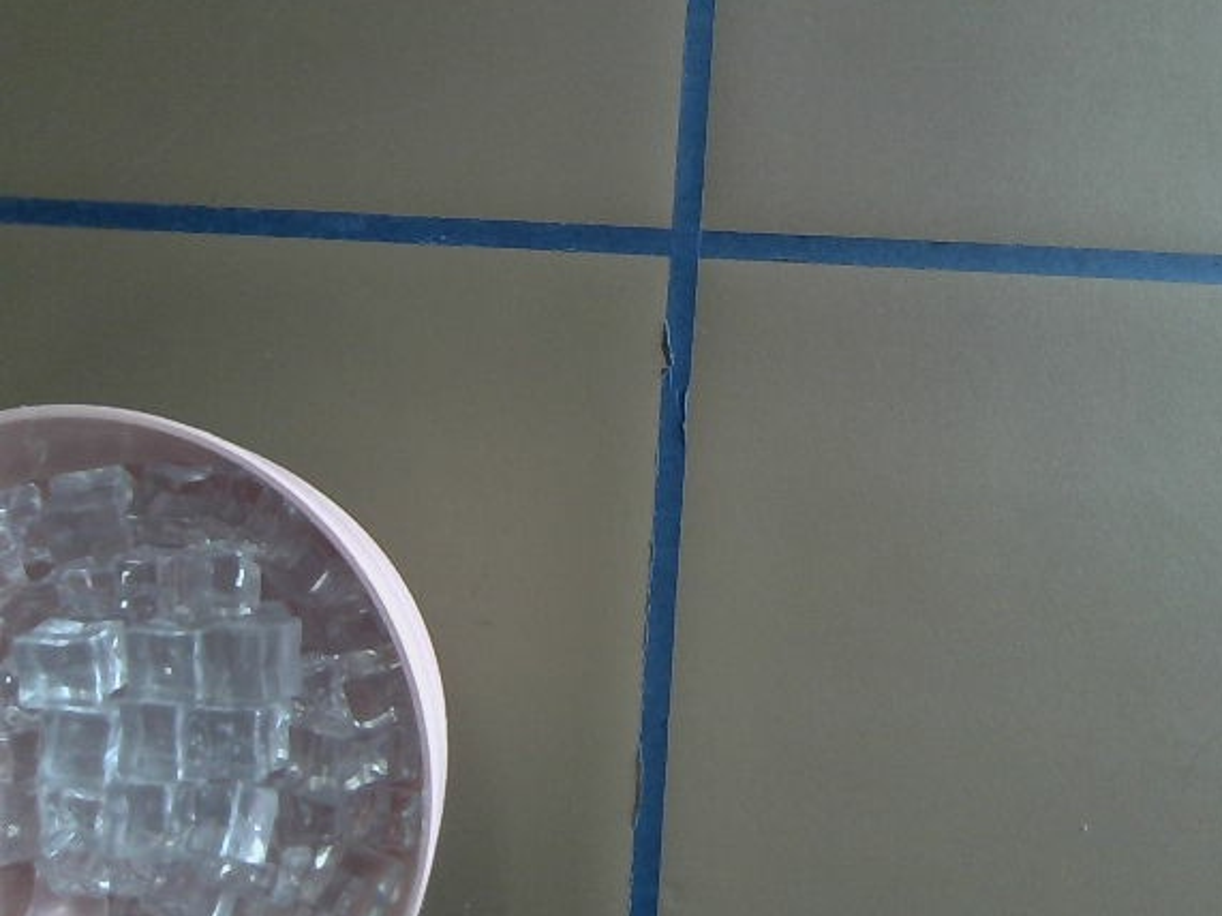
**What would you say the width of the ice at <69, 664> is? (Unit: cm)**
approximately 3.2 cm

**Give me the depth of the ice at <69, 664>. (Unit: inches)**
approximately 11.8 in

